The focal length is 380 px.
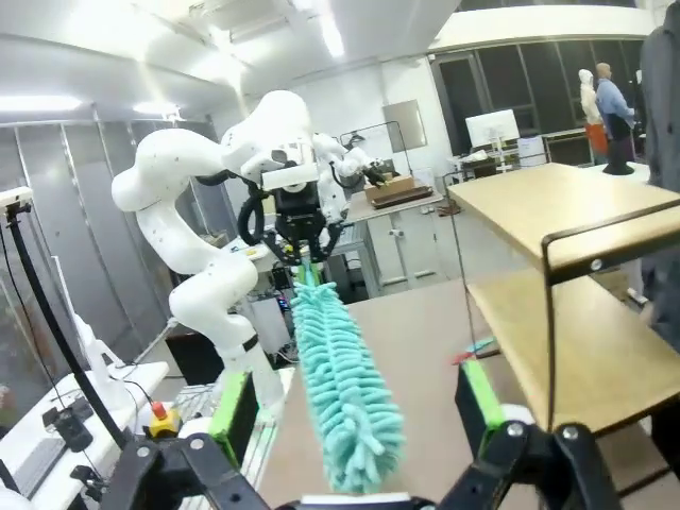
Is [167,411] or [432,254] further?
[432,254]

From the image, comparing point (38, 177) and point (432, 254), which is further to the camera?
point (432, 254)

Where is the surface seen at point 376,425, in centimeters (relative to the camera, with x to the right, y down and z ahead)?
(2.7, 12.1, 27.1)

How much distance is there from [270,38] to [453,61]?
3494 millimetres

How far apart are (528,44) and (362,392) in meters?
7.262

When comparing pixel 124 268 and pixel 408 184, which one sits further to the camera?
pixel 124 268

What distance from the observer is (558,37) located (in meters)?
5.070

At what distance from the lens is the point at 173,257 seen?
871mm

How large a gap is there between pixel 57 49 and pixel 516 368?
2957mm

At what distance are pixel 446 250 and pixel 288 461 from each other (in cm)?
339.1

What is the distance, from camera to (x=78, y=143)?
9.664 feet

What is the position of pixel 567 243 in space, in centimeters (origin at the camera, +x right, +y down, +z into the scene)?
(16.8, -1.6, 25.0)

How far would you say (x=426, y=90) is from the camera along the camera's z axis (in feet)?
18.677

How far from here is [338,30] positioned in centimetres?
392.4

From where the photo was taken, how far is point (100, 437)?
79.6 cm

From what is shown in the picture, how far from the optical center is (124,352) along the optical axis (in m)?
3.471

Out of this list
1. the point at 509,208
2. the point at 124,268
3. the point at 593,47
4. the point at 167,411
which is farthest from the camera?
the point at 593,47

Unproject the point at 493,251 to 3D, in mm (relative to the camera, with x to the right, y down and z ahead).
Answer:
(1467, -133, 3491)

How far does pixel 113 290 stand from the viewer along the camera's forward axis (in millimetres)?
3446

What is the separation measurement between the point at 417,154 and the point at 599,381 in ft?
19.872

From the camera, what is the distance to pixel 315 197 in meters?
0.571

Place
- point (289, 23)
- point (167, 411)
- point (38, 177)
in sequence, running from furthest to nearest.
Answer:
point (289, 23), point (38, 177), point (167, 411)

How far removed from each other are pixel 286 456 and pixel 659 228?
619 mm
